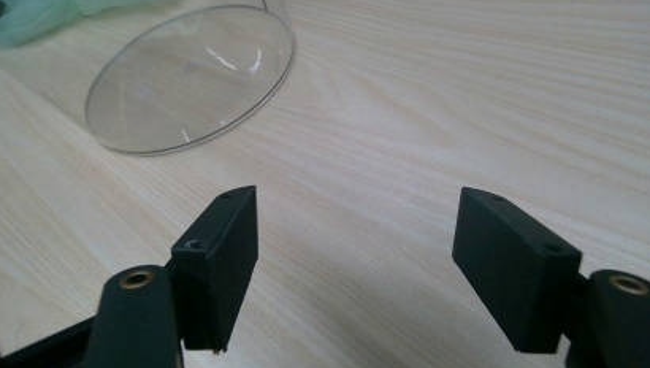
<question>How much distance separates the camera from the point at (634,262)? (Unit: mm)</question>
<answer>It's roughly 115 millimeters from the lens.</answer>
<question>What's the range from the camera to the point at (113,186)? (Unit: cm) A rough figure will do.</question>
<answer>18 centimeters.</answer>
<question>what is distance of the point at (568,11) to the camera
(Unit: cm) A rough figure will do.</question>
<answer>It's about 19 centimeters away.</answer>
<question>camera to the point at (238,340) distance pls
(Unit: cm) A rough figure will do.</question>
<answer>That's 12 centimeters.</answer>
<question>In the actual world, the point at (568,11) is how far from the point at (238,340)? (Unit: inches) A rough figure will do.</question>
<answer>Close to 9 inches.</answer>
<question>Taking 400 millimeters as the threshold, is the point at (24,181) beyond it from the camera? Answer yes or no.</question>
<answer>No.</answer>
